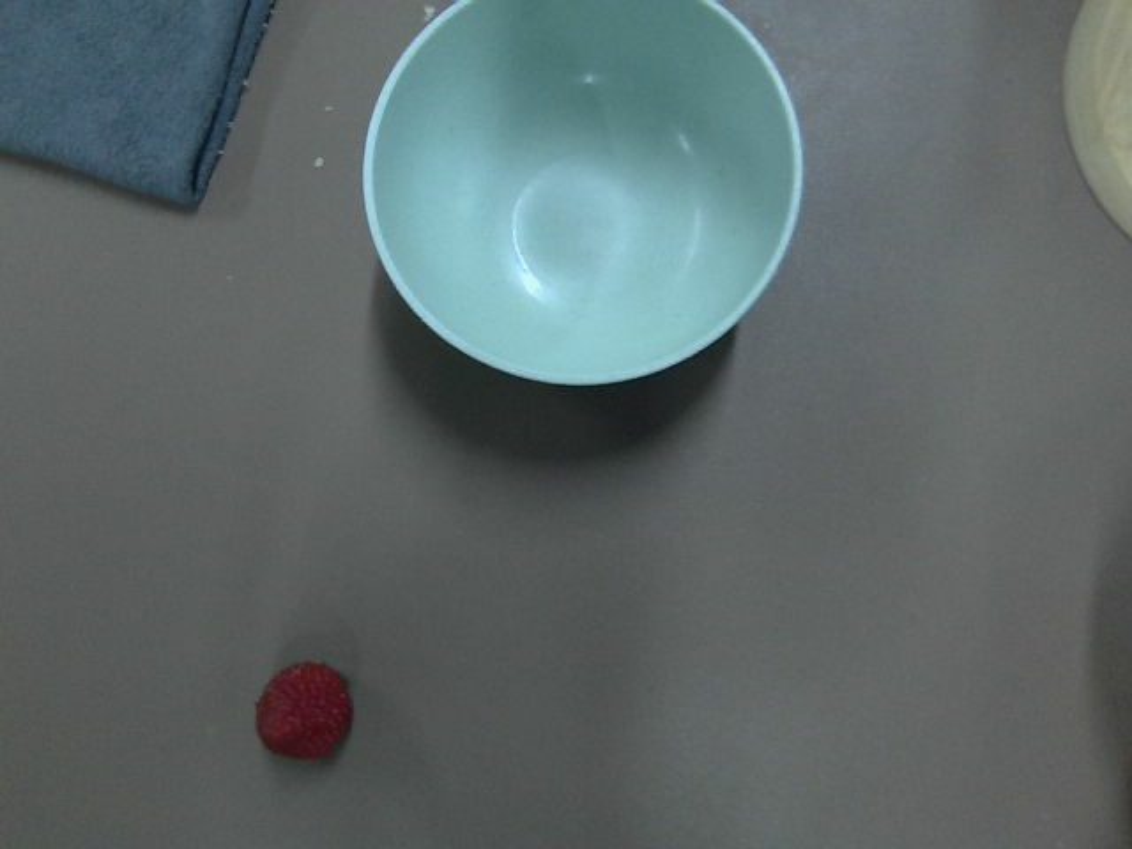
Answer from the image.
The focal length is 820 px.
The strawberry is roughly 0.030 m across.
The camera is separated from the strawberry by 0.273 m.
